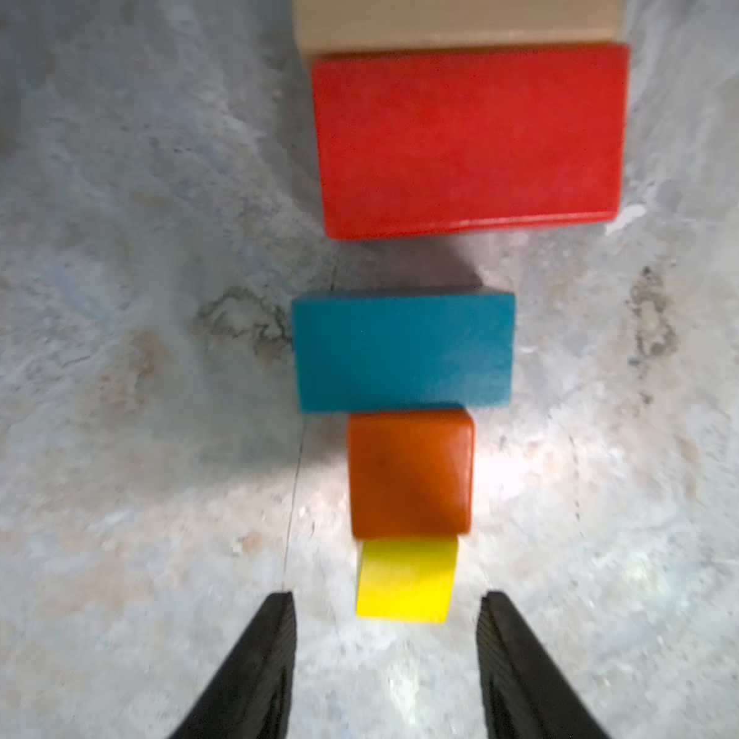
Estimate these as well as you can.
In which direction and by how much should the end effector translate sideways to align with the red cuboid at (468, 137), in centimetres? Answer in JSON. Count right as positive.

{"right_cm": 1.6}

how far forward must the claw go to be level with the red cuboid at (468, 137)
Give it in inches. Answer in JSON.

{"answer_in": 1.0}

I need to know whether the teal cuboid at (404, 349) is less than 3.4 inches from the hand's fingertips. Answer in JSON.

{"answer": true}

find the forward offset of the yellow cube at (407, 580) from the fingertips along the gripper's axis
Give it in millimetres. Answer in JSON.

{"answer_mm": 11}

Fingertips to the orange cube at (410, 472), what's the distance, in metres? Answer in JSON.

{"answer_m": 0.030}

